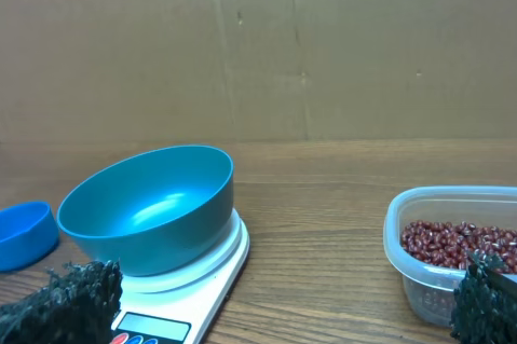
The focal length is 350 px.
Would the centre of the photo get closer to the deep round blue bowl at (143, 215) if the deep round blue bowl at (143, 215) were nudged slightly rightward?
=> yes
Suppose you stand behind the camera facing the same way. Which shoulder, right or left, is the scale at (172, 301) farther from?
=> right
